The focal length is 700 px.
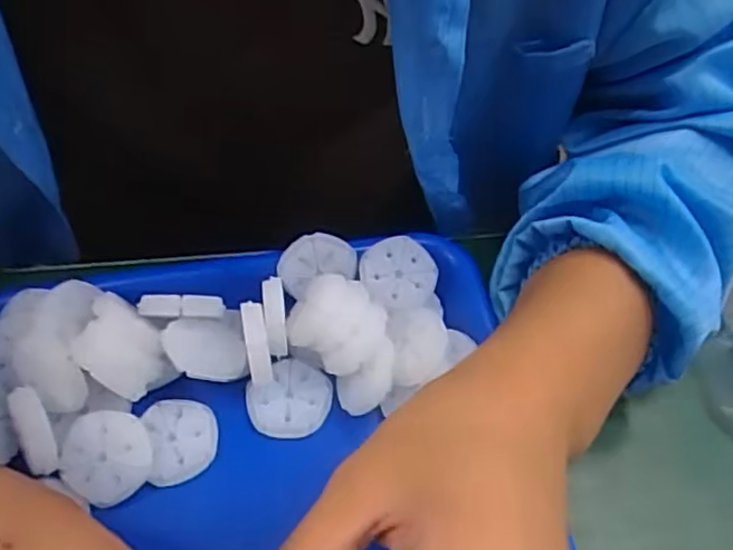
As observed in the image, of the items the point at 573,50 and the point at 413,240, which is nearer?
the point at 573,50

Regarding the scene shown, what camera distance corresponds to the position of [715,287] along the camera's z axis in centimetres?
28.5

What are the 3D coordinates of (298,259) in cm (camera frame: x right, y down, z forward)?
(-3.3, -0.7, 33.9)

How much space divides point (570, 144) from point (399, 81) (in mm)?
116

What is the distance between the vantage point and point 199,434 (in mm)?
317

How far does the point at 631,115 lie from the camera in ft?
1.106

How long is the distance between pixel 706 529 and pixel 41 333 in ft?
1.014

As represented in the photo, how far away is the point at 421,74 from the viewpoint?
0.280m

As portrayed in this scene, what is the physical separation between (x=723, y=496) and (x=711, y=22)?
212 mm

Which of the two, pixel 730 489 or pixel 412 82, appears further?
pixel 730 489

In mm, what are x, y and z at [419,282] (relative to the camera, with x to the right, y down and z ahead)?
(27, 4, 348)

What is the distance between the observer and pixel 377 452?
0.756 ft

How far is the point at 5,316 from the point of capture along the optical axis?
1.067 feet

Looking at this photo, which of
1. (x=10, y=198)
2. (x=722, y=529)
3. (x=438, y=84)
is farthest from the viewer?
(x=10, y=198)

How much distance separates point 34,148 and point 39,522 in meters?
0.178

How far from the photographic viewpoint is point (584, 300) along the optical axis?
0.918 feet

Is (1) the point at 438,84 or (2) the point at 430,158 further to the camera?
(2) the point at 430,158

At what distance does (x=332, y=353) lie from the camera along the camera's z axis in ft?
1.052

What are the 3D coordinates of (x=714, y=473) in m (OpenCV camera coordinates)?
(0.164, 0.093, 0.320)

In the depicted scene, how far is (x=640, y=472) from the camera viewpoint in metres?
0.327

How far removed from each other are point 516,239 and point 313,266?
9.9 cm

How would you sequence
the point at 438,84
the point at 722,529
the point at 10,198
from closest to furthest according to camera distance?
the point at 438,84, the point at 722,529, the point at 10,198

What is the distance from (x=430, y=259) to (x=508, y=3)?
0.127m
